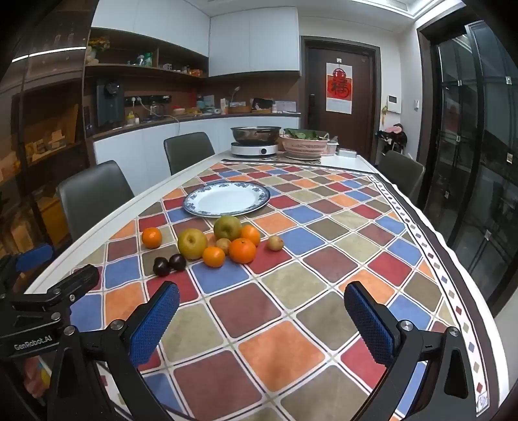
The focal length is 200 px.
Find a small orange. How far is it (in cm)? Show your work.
Pixel: (242, 250)
Endpoints: (229, 248), (255, 252)
Size in the image = √((255 − 229)² + (252 − 248)²) = 26 px
True size ≈ 3.9 cm
Depth = focal length × true size / size in the image = 200 × 3.9 / 26 = 30.0 cm
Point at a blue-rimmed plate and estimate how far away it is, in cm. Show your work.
Pixel: (225, 198)
Endpoints: (183, 202), (270, 194)
Size in the image = √((270 − 183)² + (202 − 194)²) = 87 px
True size ≈ 21.6 cm
Depth = focal length × true size / size in the image = 200 × 21.6 / 87 = 49.7 cm
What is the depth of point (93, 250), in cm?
30.7
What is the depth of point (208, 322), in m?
0.206
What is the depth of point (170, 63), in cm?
140.2
